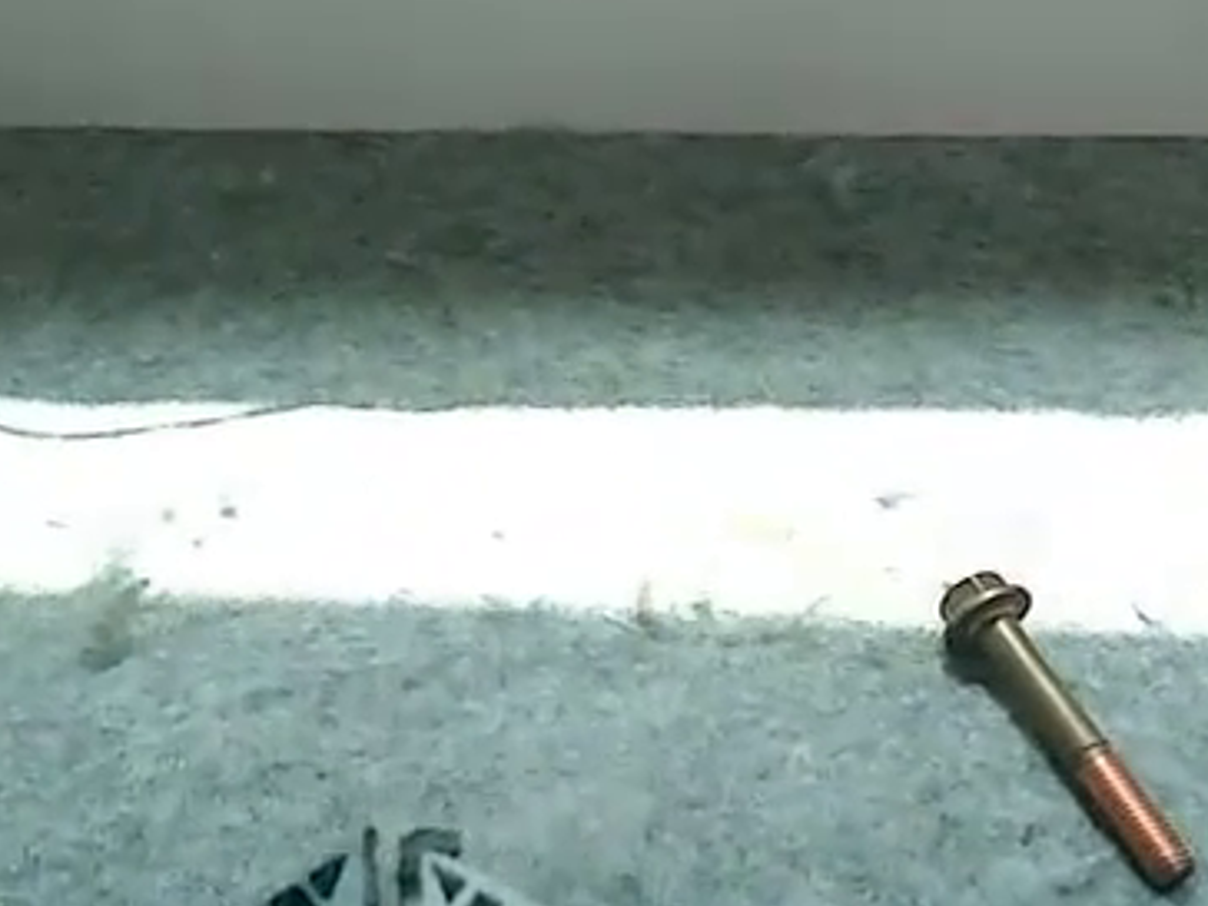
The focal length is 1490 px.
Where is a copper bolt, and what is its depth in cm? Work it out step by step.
Position in the image: (980, 608)
Opposite edges: (956, 583), (1193, 861)
Apparent size = sqrt((1193 - 956)**2 + (861 - 583)**2) = 365 px
Actual size ~ 7.2 cm
Depth = focal length * actual size / apparent size = 1490 * 7.2 / 365 = 29.4 cm
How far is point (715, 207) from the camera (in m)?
0.45
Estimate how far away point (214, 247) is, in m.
0.43
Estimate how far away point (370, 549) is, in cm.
34.7
